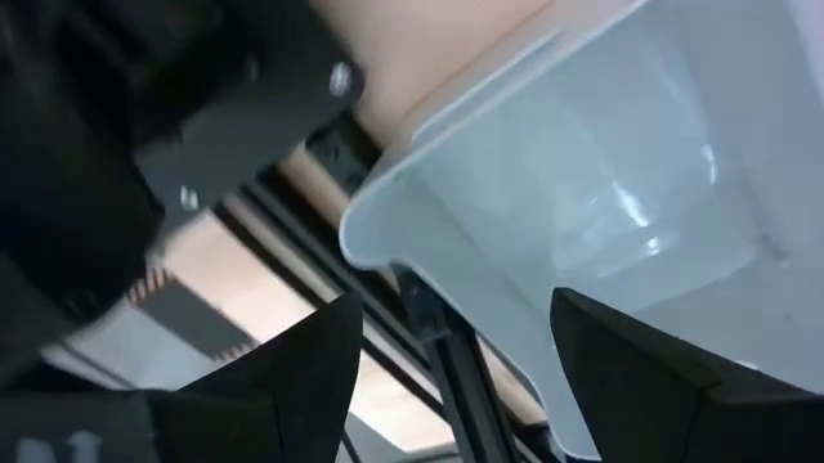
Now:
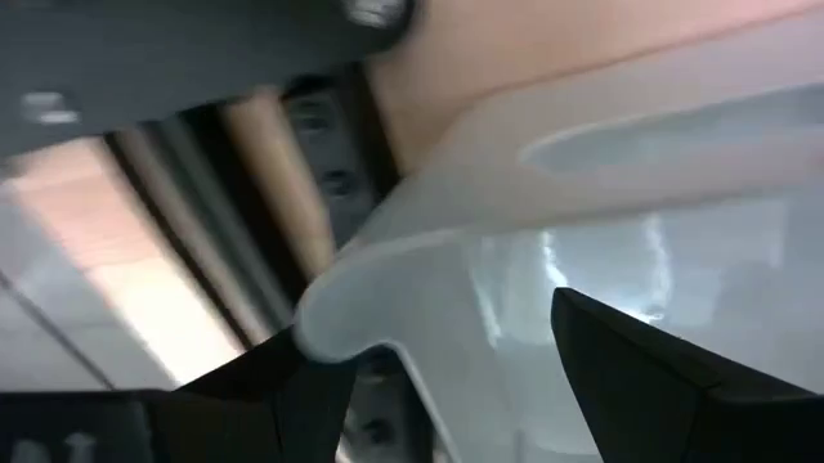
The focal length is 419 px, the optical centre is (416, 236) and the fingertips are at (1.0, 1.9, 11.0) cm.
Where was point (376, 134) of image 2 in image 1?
[368, 147]
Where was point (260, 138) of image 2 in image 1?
[308, 177]
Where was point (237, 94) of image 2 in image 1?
[280, 152]
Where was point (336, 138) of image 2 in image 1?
[345, 158]
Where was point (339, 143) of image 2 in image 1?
[347, 161]
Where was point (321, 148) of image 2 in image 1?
[339, 167]
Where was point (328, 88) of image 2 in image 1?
[331, 131]
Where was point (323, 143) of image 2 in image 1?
[339, 164]
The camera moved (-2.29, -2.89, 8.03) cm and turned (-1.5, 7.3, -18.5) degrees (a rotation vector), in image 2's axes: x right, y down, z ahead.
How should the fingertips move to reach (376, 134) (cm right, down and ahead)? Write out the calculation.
Same point in image 1: (368, 147)
Lens distortion: small
Corrected for the turn = (368, 147) rotated by (1.5, -7.3, 18.5) degrees = (347, 114)
Shift in x = 347 - 376 = -29 px
Pixels from centre = 347 - 416 = -69 px
Depth = (focal length × move right - pixels from centre × move ahead) / shift = (419 × (-2.29) - (-69) × 8.03) / (-29) = (-959.51 - (-554.07)) / (-29) = -405.44 / (-29) = 14.0 cm
Right of the camera = (x - centre x) × depth / focal length = (376 - 416) × 14.0 / 419 = -1.3 cm
Down from the camera = (y - centre y) × depth / focal length = (134 - 236) × 14.0 / 419 = -3.4 cm
Offset = (right, down, depth) - fingertips = (-1.3, -3.4, 14.0) - (1.0, 1.9, 11.0) = (-2.3, -5.3, 3.0) cm
Between the fingers? no
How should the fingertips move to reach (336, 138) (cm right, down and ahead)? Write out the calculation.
Same point in image 1: (345, 158)
Lens distortion: small
Corrected for the turn = (345, 158) rotated by (1.5, -7.3, 18.5) degrees = (321, 117)
Shift in y = 117 - 138 = -21 px
Pixels from centre = 117 - 236 = -119 px
Depth = (focal length × move down - pixels from centre × move ahead) / shift = (419 × (-2.89) - (-119) × 8.03) / (-21) = (-1210.91 - (-955.57)) / (-21) = -255.34 / (-21) = 12.2 cm
Right of the camera = (x - centre x) × depth / focal length = (336 - 416) × 12.2 / 419 = -2.3 cm
Down from the camera = (y - centre y) × depth / focal length = (138 - 236) × 12.2 / 419 = -2.9 cm
Offset = (right, down, depth) - fingertips = (-2.3, -2.9, 12.2) - (1.0, 1.9, 11.0) = (-3.3, -4.8, 1.2) cm
Between the fingers? no
